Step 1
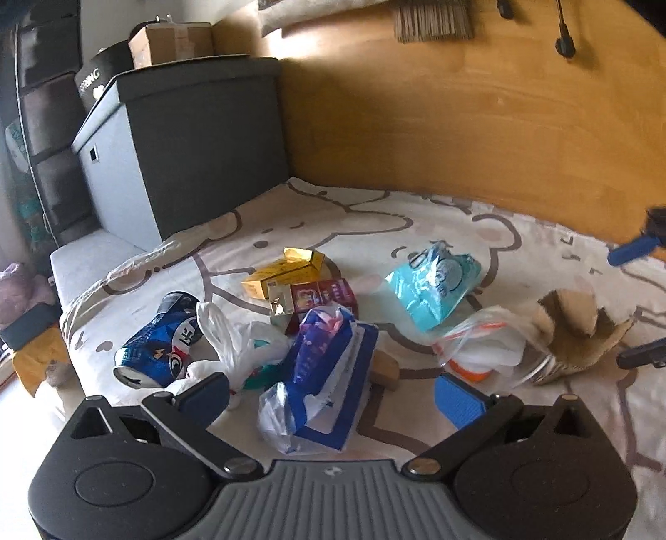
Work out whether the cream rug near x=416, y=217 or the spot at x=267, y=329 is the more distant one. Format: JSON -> {"estimate": "cream rug near x=416, y=217"}
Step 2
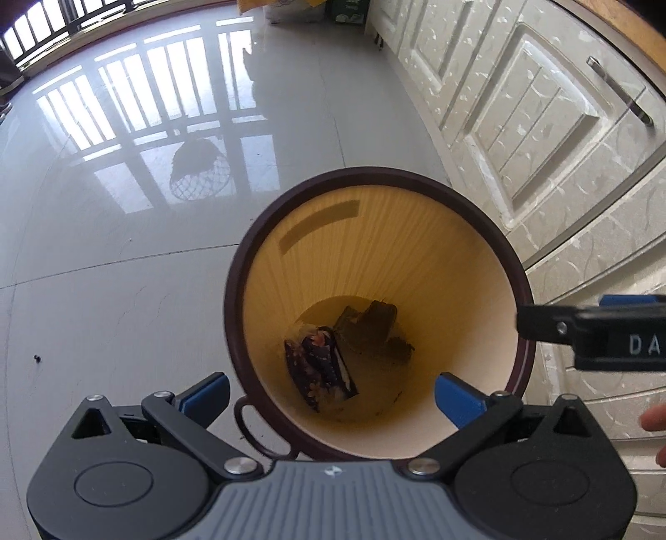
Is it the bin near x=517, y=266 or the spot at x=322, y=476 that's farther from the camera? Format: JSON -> {"estimate": "bin near x=517, y=266"}
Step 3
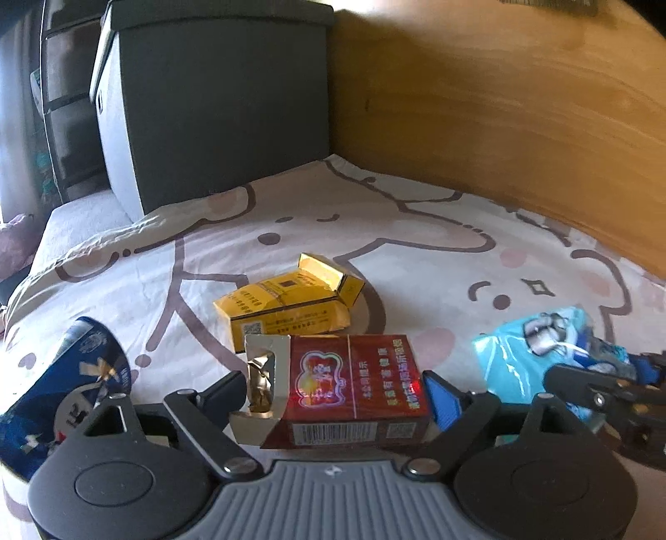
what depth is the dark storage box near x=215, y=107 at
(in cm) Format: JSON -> {"estimate_cm": 34.5}
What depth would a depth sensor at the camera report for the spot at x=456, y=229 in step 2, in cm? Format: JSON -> {"estimate_cm": 27.4}
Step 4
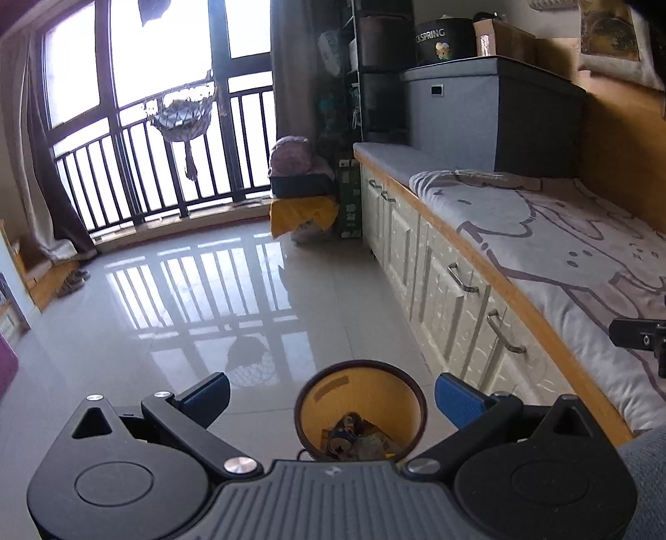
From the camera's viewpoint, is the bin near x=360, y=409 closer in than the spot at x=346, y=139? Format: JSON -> {"estimate": true}
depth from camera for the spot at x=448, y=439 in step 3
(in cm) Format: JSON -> {"estimate_cm": 7.0}
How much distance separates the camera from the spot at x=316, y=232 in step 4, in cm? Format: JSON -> {"estimate_cm": 159.2}
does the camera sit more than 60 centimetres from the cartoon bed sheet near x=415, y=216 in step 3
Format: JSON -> {"estimate": false}
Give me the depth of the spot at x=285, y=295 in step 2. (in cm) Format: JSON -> {"estimate_cm": 35.1}
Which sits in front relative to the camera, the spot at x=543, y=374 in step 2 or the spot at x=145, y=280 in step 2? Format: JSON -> {"estimate": "spot at x=543, y=374 in step 2"}
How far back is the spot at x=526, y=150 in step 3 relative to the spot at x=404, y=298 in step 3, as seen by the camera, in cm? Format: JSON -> {"estimate_cm": 6.8}
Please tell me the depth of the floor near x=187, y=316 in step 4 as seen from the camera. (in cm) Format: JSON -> {"estimate_cm": 124.4}
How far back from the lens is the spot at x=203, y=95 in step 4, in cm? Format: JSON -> {"estimate_cm": 125.9}
